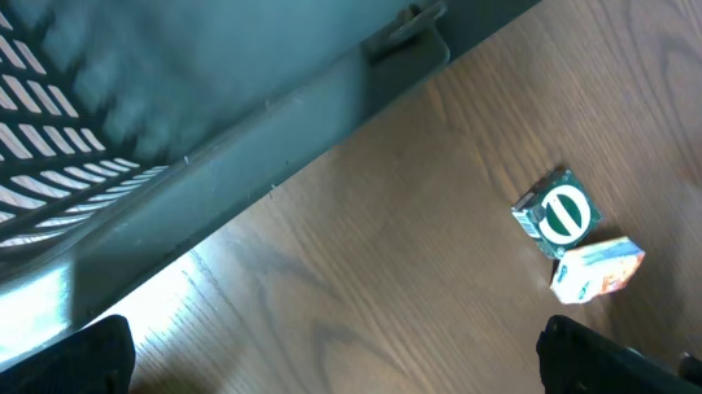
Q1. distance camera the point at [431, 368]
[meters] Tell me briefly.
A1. In camera coordinates, the point at [431, 368] has a depth of 0.414 m.

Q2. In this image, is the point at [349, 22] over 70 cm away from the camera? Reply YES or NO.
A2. NO

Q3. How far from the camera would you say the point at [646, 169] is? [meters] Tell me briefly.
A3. The distance from the camera to the point at [646, 169] is 0.457 m.

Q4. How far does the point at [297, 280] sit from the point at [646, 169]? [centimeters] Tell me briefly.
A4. Between the point at [646, 169] and the point at [297, 280], the distance is 38.4 cm.

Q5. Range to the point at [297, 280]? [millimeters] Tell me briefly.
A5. The point at [297, 280] appears at a camera distance of 378 mm.

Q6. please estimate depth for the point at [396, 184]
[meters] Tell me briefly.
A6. In camera coordinates, the point at [396, 184] has a depth of 0.393 m.

